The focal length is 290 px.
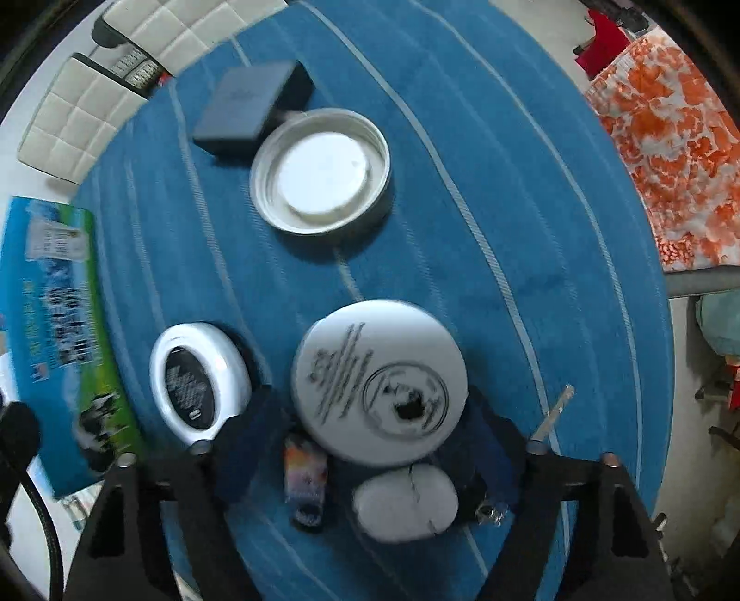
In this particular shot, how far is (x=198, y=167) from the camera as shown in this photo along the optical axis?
0.530 ft

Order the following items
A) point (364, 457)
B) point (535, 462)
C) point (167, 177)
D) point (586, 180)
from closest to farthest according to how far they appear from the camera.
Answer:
point (535, 462) < point (364, 457) < point (586, 180) < point (167, 177)

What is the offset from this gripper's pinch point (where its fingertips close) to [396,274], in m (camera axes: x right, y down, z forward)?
(0.014, -0.056, 0.014)

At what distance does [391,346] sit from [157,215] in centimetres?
21.1

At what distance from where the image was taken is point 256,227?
0.156m

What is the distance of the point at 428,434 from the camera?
0.093 m

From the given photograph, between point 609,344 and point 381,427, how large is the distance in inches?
5.71

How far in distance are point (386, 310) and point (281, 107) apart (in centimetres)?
13.5

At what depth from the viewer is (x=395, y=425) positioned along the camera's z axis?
9.3cm

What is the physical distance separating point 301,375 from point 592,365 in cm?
15.9

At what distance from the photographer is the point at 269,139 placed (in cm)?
12.3

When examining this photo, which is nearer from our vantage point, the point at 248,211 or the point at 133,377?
the point at 248,211

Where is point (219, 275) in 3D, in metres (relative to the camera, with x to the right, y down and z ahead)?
(-0.093, -0.024, 0.163)

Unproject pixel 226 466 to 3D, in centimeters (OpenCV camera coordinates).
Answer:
(-4.2, 4.5, 6.8)

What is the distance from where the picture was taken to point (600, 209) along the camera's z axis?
11.8 cm

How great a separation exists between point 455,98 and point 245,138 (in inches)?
4.90

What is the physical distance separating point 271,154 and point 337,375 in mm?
115

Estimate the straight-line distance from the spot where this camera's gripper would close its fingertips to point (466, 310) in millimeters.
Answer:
63

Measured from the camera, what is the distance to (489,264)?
0.442 feet

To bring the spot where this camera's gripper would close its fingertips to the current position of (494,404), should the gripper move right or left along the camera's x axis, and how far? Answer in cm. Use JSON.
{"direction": "right", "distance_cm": 6.9}

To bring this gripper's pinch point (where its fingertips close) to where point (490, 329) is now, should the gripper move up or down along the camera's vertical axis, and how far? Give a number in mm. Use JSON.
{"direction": "up", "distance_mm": 28}

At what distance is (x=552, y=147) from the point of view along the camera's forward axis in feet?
0.395

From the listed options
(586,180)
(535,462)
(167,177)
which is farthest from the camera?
(167,177)

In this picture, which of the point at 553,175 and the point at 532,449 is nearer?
the point at 532,449

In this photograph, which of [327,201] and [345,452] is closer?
[345,452]

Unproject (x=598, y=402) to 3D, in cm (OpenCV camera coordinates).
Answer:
(14.4, 5.5, 12.7)

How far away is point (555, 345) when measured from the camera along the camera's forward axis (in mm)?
131
